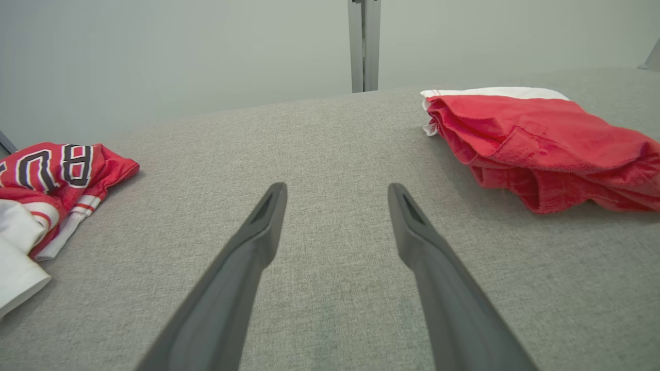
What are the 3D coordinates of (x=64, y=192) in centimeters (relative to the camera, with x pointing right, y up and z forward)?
(-24.7, -1.4, 22.2)

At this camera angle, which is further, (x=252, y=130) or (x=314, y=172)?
(x=252, y=130)

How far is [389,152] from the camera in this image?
0.257 metres

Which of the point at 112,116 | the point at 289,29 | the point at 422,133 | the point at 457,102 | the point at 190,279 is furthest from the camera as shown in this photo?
the point at 112,116

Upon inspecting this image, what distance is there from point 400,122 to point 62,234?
354mm

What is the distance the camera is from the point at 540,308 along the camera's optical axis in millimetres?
143

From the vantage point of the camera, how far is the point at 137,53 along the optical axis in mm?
566

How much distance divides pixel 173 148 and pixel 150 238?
0.494 feet

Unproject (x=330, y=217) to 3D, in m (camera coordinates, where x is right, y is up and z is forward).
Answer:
(0.001, -0.032, 0.201)

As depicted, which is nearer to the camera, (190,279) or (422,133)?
(190,279)

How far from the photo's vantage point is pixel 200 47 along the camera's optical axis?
1.900ft

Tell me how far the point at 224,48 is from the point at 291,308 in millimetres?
624

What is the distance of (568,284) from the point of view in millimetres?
150

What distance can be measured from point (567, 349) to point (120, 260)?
30.0cm

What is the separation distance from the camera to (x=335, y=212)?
0.205 metres

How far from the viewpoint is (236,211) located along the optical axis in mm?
217

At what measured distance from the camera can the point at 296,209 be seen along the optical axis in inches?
8.31

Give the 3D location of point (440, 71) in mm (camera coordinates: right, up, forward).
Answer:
(307, 299, 699)

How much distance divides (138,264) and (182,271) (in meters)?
0.039

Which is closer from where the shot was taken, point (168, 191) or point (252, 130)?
point (168, 191)

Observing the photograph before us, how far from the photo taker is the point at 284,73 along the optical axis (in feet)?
2.115

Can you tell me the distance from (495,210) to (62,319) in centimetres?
32.1

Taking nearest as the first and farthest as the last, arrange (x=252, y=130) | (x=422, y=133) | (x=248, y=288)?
(x=248, y=288) < (x=422, y=133) < (x=252, y=130)
